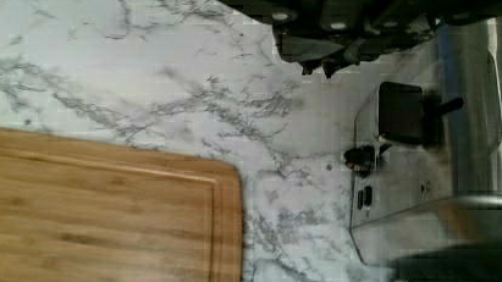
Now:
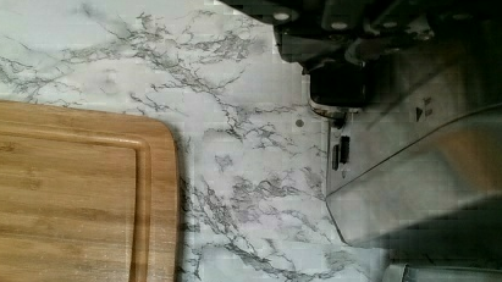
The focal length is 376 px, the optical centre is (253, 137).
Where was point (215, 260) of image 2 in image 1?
[265, 272]
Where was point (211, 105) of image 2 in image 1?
[263, 151]
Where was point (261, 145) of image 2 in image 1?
[300, 184]
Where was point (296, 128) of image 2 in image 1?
[326, 171]
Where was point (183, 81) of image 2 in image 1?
[242, 131]
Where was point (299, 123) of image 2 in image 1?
[329, 167]
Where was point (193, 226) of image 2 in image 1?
[249, 245]
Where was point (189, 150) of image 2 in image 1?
[246, 186]
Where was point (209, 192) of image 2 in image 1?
[261, 219]
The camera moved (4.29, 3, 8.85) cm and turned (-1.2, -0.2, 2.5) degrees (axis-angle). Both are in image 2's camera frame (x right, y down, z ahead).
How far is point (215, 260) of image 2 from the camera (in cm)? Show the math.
Same point in image 1: (265, 272)
Lens distortion: small
With the camera's turn undone = (265, 272) rotated by (1.2, 0.2, -2.5) degrees = (272, 263)
Shift in x = 272 − 215 = 57 px
Pixels from centre = 272 − 253 = 19 px
Depth = (focal length × move right − pixels from centre × move ahead) / shift = (376 × 4.29 − 19 × 8.85) / 57 = (1613.04 − 168.15) / 57 = 1444.89 / 57 = 25.3 cm
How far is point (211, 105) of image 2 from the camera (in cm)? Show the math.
Same point in image 1: (263, 151)
Lens distortion: small
With the camera's turn undone = (263, 151) rotated by (1.2, 0.2, -2.5) degrees = (265, 143)
Shift in x = 265 − 211 = 54 px
Pixels from centre = 265 − 253 = 12 px
Depth = (focal length × move right − pixels from centre × move ahead) / shift = (376 × 4.29 − 12 × 8.85) / 54 = (1613.04 − 106.2) / 54 = 1506.84 / 54 = 27.9 cm
